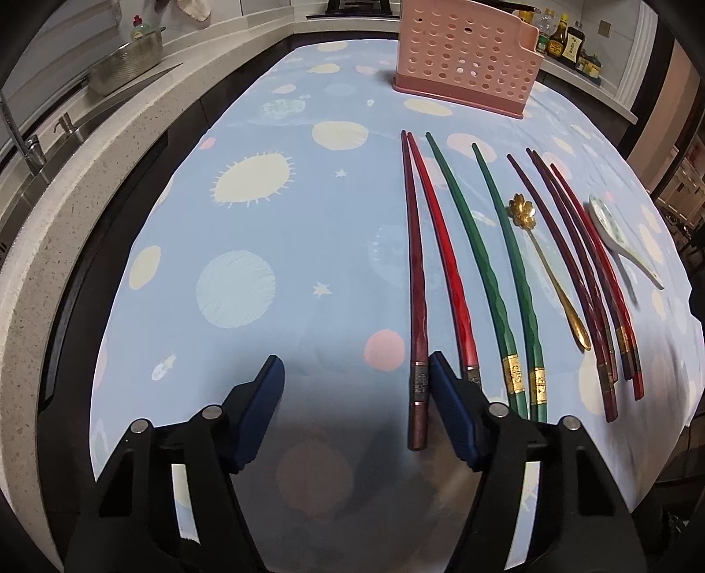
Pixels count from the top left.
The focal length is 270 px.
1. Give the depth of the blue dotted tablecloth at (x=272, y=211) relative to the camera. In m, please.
about 0.17 m
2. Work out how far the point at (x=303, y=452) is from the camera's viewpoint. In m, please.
about 0.10 m
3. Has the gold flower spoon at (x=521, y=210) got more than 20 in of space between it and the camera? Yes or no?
no
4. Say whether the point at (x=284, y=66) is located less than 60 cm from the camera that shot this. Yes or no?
yes
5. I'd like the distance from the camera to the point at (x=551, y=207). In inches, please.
about 7 in
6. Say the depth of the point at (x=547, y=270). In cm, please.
about 15 cm
